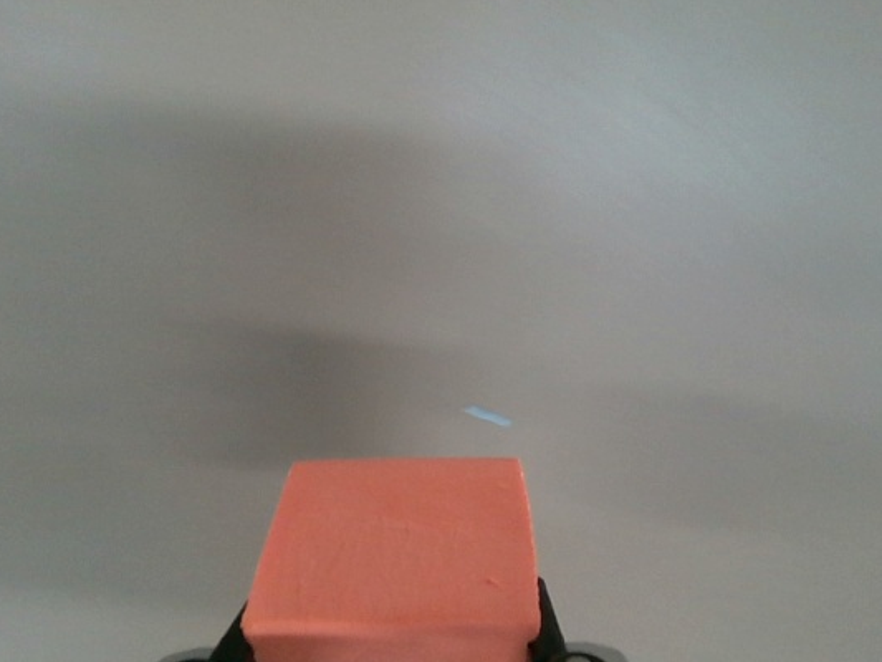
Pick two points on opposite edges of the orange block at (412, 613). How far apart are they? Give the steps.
Real size ≈ 6.0 cm
Edge pixels: (245, 613), (538, 613)
Apparent size = 538 - 245 = 293 px
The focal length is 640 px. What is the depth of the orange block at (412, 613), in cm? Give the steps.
Distance = focal length · real size / apparent size = 640 · 6.0 / 293 = 13.1 cm
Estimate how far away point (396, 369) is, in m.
0.31
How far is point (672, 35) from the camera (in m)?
0.26
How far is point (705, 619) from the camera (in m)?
0.36
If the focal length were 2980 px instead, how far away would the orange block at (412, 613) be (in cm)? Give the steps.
Distance = focal length · real size / apparent size = 2980 · 6.0 / 293 = 61.0 cm
